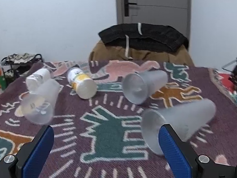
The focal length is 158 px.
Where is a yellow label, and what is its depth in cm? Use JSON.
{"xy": [81, 82], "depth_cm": 43.1}
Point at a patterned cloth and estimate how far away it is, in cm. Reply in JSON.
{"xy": [113, 167], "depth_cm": 24.9}
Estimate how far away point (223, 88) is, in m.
0.443
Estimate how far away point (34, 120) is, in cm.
35.7
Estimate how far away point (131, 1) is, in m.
1.555
